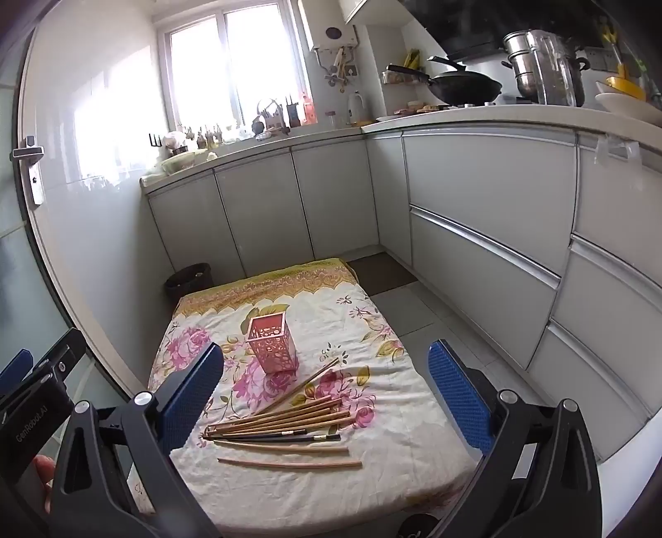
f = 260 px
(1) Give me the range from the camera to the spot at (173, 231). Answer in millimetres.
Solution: 1200
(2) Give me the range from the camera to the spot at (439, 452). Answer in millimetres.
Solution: 281
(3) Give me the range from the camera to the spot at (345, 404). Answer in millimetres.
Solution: 409
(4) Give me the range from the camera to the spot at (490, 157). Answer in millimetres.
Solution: 517
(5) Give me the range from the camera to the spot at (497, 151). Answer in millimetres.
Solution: 484
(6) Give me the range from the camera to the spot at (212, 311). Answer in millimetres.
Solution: 745
